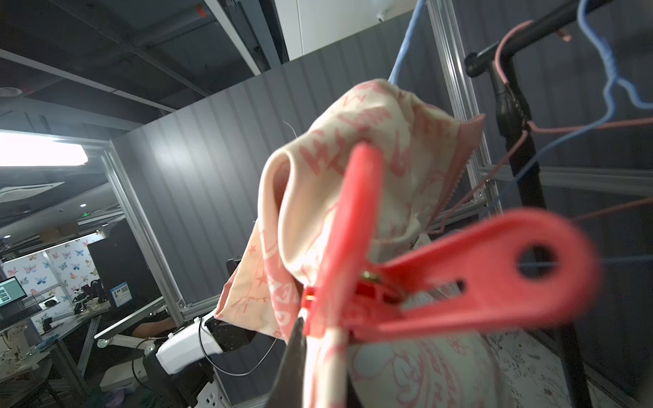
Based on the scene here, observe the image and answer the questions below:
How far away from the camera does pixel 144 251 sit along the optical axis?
2.297 feet

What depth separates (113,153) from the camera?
672 mm

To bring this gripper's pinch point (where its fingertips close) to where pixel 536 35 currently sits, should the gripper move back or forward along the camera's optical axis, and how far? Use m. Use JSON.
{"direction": "forward", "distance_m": 0.135}

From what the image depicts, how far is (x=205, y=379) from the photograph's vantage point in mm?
472

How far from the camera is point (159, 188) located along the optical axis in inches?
27.43

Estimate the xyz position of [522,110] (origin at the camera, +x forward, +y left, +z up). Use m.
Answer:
(0.268, -0.242, 0.098)

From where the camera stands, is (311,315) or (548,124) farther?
(548,124)

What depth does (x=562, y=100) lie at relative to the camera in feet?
1.42

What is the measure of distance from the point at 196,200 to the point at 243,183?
15.8 cm

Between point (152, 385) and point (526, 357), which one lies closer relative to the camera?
point (152, 385)

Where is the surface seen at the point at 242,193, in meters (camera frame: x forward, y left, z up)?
(0.700, 0.227, 0.019)

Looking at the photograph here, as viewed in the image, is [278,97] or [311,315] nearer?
[311,315]

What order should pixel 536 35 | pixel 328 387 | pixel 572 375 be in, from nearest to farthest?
1. pixel 328 387
2. pixel 536 35
3. pixel 572 375

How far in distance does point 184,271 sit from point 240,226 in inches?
9.27

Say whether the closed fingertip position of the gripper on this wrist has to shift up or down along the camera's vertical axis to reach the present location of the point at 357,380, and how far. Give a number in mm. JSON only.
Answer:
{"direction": "down", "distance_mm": 24}

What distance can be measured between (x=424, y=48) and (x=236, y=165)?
615 millimetres

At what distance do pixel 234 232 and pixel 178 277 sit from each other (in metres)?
0.24

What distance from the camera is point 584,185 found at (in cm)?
42.8

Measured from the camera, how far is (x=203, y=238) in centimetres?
72.5

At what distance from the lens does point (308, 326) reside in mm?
77

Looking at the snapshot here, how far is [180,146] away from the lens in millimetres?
675

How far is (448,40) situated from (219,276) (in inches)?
36.42

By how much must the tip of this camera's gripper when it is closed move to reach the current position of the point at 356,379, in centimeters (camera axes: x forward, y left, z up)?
(0.6, -1.7, -2.4)

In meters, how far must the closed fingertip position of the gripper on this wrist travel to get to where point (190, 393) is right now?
0.52

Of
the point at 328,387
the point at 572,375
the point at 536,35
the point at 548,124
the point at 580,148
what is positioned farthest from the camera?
the point at 548,124

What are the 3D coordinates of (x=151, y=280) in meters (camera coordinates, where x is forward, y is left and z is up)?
(0.809, 0.584, -0.265)

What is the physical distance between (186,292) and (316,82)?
0.73 m
